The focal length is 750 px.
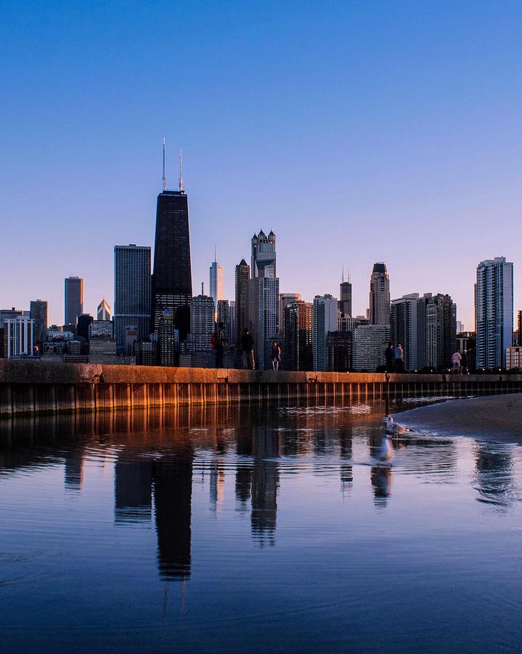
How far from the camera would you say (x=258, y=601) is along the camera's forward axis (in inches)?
134

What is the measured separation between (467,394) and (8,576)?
2186 inches

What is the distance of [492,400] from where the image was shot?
1001 inches

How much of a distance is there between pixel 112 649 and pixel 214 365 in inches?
1302

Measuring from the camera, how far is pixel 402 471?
26.3 ft

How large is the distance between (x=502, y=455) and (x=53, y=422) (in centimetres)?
1091

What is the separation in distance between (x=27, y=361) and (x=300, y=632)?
53.4 ft

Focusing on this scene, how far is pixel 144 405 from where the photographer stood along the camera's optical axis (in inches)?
1002

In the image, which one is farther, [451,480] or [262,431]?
[262,431]

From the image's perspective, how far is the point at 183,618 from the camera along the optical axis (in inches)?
124

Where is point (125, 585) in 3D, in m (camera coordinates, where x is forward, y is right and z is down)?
(3.59, -0.65, 1.24)

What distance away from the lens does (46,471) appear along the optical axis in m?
8.12

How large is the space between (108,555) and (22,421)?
13.7 m

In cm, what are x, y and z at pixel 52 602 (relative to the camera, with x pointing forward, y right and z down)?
(335, -94, 124)

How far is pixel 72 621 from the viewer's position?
312 centimetres

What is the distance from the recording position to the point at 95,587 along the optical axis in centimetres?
356

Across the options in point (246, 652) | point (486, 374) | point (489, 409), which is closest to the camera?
point (246, 652)

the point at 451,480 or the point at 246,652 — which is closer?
the point at 246,652

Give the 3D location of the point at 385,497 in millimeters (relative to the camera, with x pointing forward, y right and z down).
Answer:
(6312, 1051, 1442)

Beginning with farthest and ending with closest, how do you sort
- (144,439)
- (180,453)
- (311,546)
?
(144,439), (180,453), (311,546)

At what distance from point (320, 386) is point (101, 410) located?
22.4 m

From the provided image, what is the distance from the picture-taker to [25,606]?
3297 millimetres

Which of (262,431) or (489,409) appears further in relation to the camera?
(489,409)
